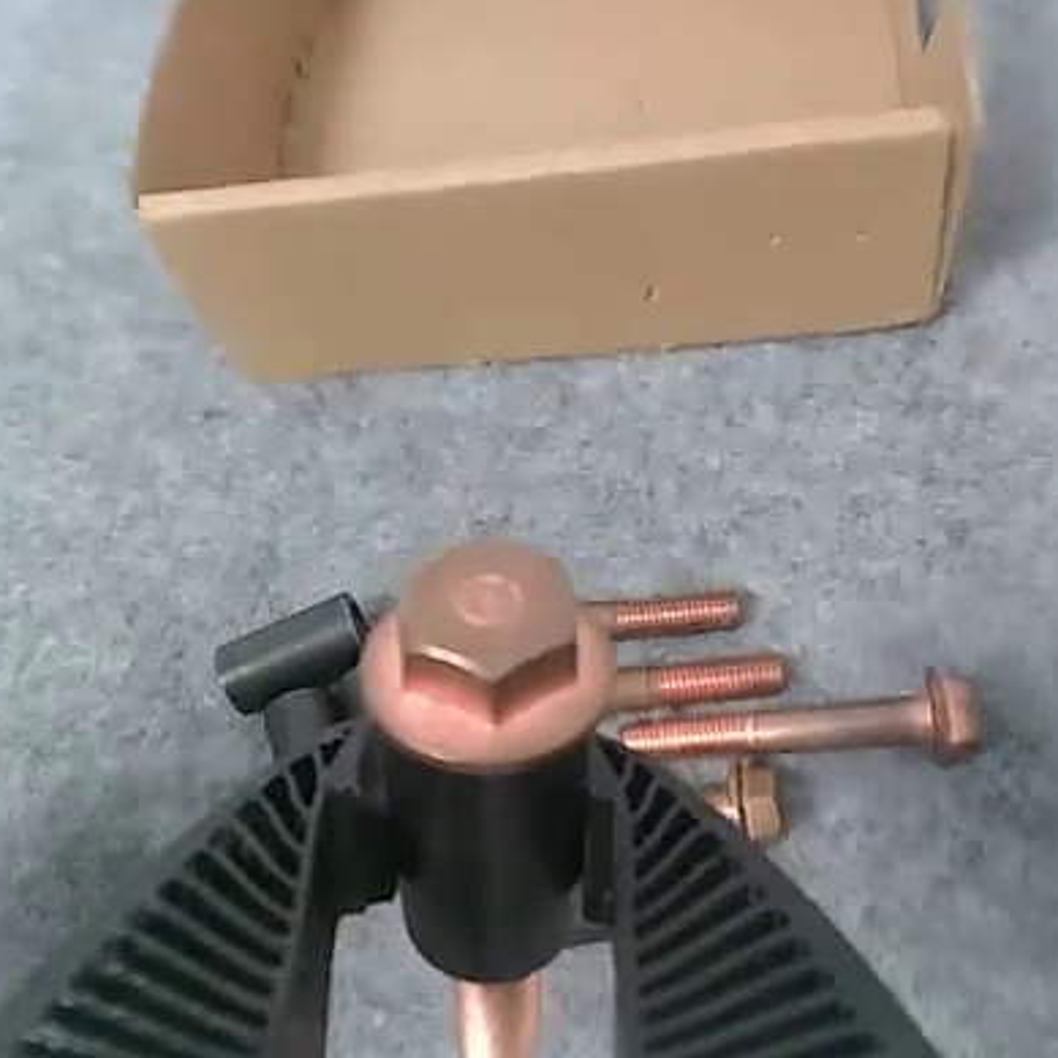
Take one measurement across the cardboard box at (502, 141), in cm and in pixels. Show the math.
True span ≈ 19.7 cm
Endpoints: (140, 141), (975, 141)
Span in the image = 975 - 140 = 835 px
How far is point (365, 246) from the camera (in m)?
0.289
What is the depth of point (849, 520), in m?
0.289
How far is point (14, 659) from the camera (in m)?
0.316
